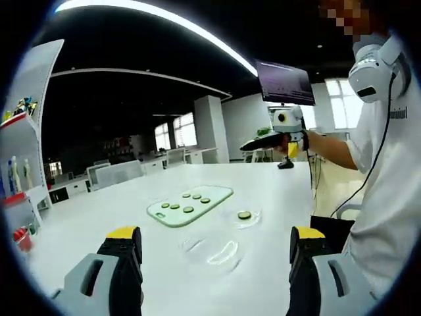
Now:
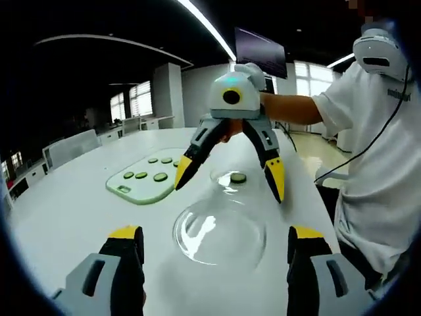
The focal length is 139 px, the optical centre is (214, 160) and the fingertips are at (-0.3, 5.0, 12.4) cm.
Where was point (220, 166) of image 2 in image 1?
[235, 205]
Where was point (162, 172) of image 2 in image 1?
[190, 206]
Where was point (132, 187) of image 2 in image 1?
[166, 214]
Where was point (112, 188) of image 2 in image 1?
[151, 213]
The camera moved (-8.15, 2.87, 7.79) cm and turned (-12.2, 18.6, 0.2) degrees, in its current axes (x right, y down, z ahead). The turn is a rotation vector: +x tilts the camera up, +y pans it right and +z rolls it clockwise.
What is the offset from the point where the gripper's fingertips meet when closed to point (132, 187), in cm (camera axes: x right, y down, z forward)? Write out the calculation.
Match in image 1: (166, 214)
Lens distortion: too large to triangulate
Depth ≈ 25.3 cm
Right of the camera ≈ -17.3 cm
Down from the camera ≈ 5.6 cm
Offset = (right, down, depth) − fingertips = (-17.3, 5.6, 25.3) − (-0.3, 5.0, 12.4) = (-17.0, 0.6, 12.9) cm
If I closed now, would that point be between the fingertips? no
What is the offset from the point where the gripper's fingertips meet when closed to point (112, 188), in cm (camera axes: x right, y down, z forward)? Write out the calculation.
Match in image 1: (151, 213)
Lens distortion: too large to triangulate
Depth ≈ 24.6 cm
Right of the camera ≈ -23.0 cm
Down from the camera ≈ 6.3 cm
Offset = (right, down, depth) − fingertips = (-23.0, 6.3, 24.6) − (-0.3, 5.0, 12.4) = (-22.7, 1.3, 12.2) cm
If I closed now, would that point be between the fingertips? no
